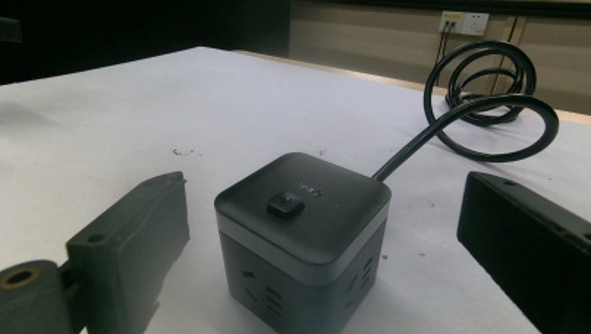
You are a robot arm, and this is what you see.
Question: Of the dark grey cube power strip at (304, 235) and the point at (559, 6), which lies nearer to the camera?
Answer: dark grey cube power strip at (304, 235)

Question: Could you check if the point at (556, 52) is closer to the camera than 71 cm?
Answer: no

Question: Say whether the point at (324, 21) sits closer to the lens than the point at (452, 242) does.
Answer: no

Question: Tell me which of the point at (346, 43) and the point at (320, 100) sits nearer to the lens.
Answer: point at (320, 100)

